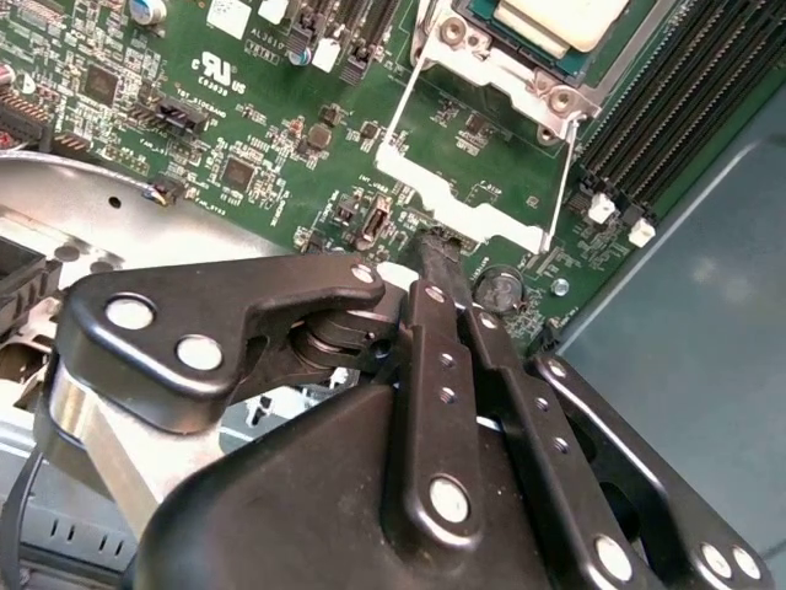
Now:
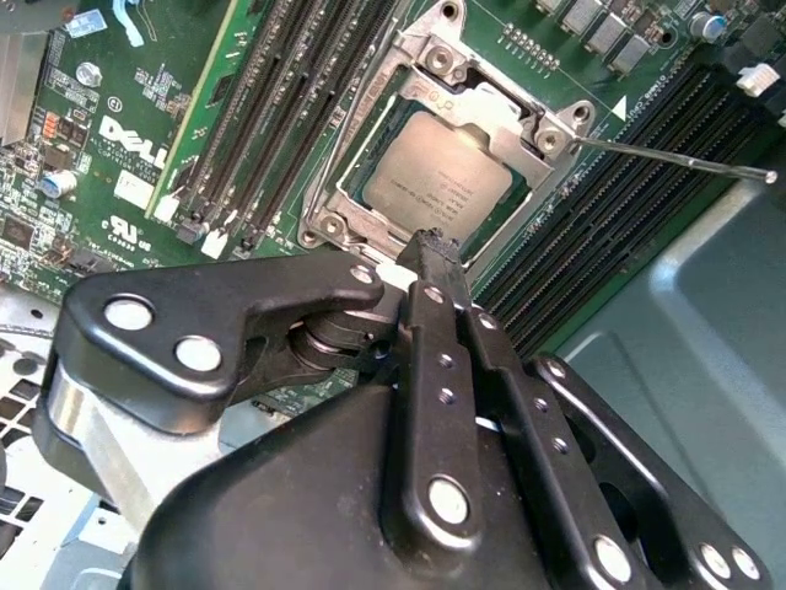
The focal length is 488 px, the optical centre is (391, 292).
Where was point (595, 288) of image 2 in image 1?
[746, 90]
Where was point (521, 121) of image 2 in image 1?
out of view
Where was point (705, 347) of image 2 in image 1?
out of view
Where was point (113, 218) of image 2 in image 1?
[205, 55]
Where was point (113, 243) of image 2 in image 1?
[204, 88]
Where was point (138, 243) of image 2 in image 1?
[231, 85]
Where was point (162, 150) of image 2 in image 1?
out of view
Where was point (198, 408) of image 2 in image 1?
on the gripper
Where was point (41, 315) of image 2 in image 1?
[119, 203]
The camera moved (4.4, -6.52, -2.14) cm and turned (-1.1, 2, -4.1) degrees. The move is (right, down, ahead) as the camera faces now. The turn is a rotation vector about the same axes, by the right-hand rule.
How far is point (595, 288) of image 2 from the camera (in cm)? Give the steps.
Match in image 1: (746, 90)
Lens distortion: small
With the camera's turn undone = (746, 90) rotated by (1.1, -2, 4.1) degrees = (737, 109)
Disparity in y = 109 − 288 = -179 px
Pixels from centre = 109 − 292 = -183 px
Depth = (focal length × move down − pixels from centre × move ahead) ÷ disparity = (488 × (-6.52) − (-183) × (-2.14)) ÷ (-179) = (-3181.76 − 391.62) ÷ (-179) = -3573.38 ÷ (-179) = 20.0 cm
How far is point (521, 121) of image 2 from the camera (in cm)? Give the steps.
Match in image 1: out of view, so can't triangulate
Estimated depth ≈ 16.5 cm
